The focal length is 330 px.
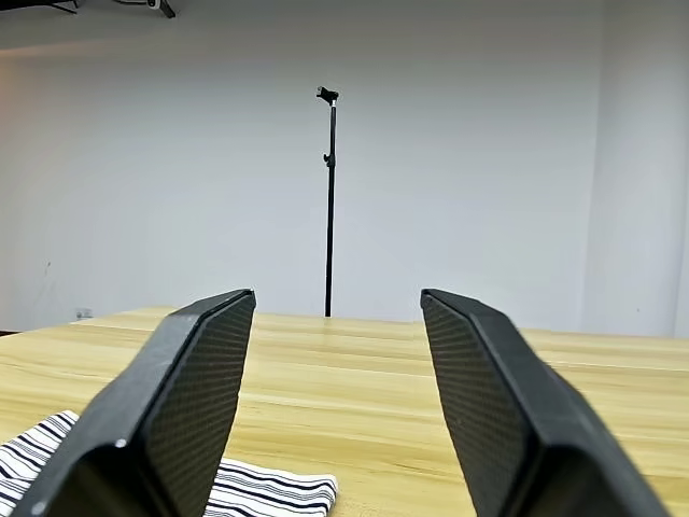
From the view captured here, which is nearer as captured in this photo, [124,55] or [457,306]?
[457,306]

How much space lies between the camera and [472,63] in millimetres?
1688

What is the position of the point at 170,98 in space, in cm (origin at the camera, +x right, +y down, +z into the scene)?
(-99.5, -102.6, 188.4)

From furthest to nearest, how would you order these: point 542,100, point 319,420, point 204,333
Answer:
point 542,100, point 319,420, point 204,333

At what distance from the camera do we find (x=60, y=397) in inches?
15.80

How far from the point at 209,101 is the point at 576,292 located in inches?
89.01

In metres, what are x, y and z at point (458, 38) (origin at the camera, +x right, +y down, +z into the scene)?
(0.590, -1.230, 1.686)

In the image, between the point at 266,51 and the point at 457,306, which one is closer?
the point at 457,306

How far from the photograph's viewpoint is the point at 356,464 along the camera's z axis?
284mm

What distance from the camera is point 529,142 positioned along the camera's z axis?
1.691 m

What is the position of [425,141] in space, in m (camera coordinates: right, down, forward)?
(0.437, -0.720, 1.743)

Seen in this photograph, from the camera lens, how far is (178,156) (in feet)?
6.240

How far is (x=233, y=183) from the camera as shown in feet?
6.166

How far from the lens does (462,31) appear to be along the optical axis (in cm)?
168.3

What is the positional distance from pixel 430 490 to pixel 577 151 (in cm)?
198.2

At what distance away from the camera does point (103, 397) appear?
0.057 m

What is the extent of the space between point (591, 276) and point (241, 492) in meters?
2.004

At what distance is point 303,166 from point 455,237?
3.047ft

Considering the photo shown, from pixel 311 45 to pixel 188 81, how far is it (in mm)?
727

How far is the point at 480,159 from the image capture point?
1720 mm

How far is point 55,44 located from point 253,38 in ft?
4.139

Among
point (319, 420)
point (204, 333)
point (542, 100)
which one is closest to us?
point (204, 333)
